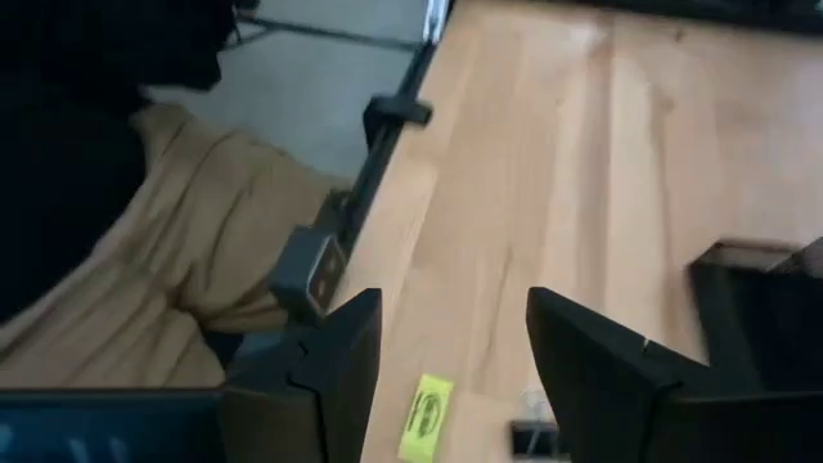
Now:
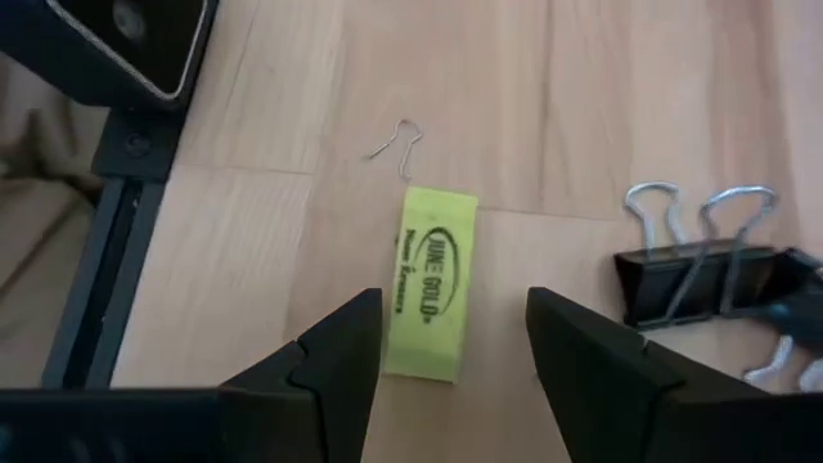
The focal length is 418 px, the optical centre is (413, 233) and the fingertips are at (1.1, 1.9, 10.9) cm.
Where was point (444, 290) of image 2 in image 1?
[430, 423]
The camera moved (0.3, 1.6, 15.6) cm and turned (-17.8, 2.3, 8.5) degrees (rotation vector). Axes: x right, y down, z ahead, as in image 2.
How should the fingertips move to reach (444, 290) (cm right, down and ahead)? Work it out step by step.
In image 1: (430, 423)
Lens distortion: small, but there's too little parallax to triangulate reliably
Estimated depth ≈ 11.2 cm
Right of the camera = (x - centre x) × depth / focal length = (444 - 413) × 11.2 / 418 = 0.8 cm
Down from the camera = (y - centre y) × depth / focal length = (290 - 233) × 11.2 / 418 = 1.5 cm
Offset = (right, down, depth) - fingertips = (0.8, 1.5, 11.2) - (1.1, 1.9, 10.9) = (-0.3, -0.4, 0.3) cm
If I closed now, would that point be between the fingertips? yes
